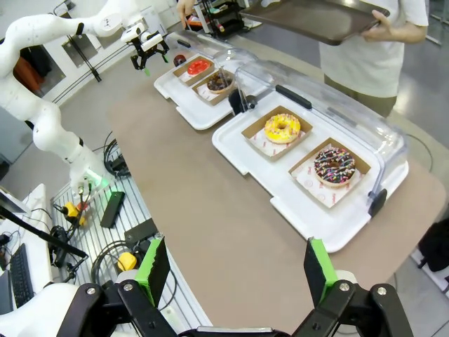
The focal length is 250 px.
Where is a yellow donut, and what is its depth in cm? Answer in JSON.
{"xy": [283, 128], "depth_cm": 64.6}
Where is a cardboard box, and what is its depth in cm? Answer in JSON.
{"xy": [273, 151], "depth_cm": 62.4}
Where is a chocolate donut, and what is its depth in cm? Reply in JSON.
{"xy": [334, 163], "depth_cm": 52.3}
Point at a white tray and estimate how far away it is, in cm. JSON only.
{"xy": [335, 225], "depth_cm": 47.7}
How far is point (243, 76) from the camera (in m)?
0.630
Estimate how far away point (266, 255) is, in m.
0.501
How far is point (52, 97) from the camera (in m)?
3.414
